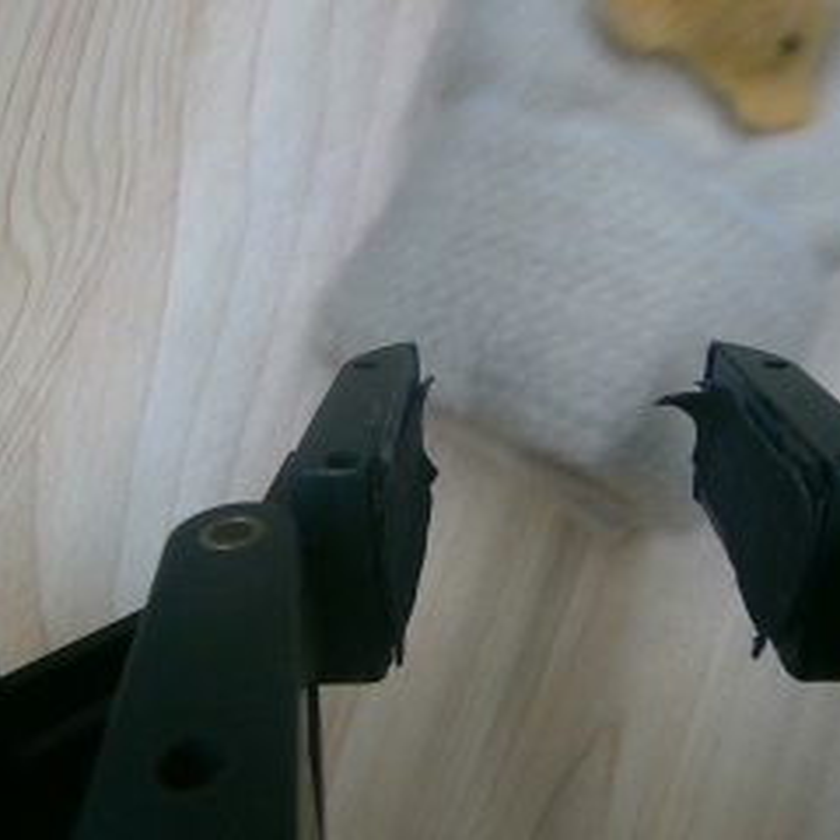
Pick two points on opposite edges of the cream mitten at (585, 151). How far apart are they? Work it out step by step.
True span: about 9.4 cm
Edges: (432, 77), (829, 271)
Span in pixels = sqrt((829 - 432)^2 + (271 - 77)^2) = 442 px
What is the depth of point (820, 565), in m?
0.079
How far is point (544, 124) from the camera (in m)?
0.147
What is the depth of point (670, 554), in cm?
15.3
